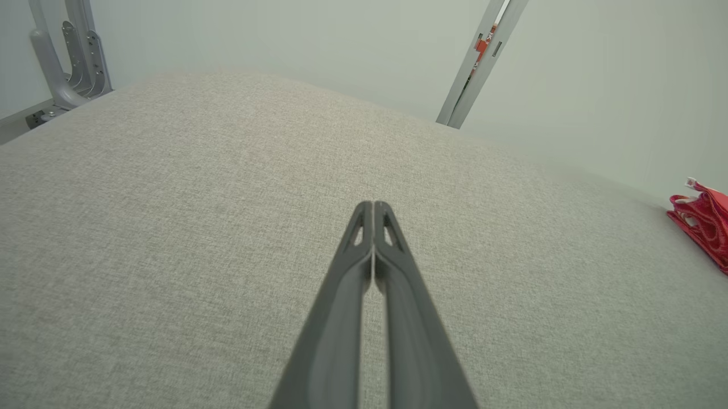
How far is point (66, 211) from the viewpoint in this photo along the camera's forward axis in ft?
0.582

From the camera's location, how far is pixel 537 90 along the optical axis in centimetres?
71.9

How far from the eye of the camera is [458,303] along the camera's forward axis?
0.204 metres

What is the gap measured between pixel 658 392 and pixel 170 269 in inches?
14.47

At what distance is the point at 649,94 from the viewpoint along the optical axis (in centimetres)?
69.2

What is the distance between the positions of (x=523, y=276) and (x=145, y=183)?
321 millimetres

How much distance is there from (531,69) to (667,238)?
495 mm

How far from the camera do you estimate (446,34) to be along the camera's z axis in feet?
2.172

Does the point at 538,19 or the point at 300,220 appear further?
the point at 538,19

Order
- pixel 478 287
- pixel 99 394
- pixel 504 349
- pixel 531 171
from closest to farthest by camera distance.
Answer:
pixel 99 394 < pixel 504 349 < pixel 478 287 < pixel 531 171

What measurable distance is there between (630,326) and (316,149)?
337 millimetres

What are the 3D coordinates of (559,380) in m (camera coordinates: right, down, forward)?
(0.136, 0.130, 0.185)

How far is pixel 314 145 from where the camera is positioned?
302 millimetres

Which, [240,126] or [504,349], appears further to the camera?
[240,126]

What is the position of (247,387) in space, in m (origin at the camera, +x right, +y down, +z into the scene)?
(-0.062, 0.102, 0.142)

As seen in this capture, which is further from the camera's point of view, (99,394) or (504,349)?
(504,349)

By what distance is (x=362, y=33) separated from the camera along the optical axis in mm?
677

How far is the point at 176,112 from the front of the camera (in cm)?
29.2

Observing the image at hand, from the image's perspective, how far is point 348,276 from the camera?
0.071 m

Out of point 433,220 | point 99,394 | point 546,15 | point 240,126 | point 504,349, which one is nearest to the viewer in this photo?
point 99,394

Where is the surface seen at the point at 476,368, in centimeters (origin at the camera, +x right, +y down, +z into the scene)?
(7.4, 11.4, 17.8)

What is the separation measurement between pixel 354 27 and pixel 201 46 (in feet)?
1.377

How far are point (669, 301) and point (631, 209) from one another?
20.4 cm
